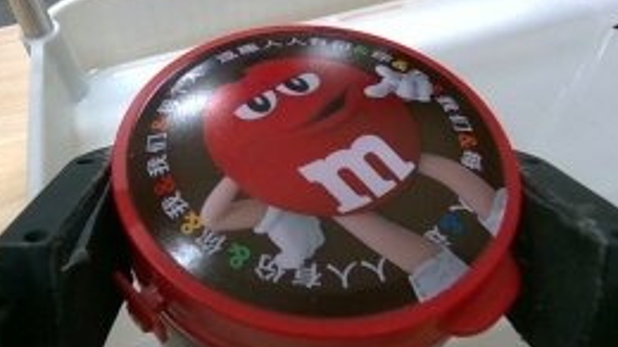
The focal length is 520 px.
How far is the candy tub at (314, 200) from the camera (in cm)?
7.6
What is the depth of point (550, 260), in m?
0.08
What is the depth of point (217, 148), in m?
0.08
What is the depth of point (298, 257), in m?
0.07
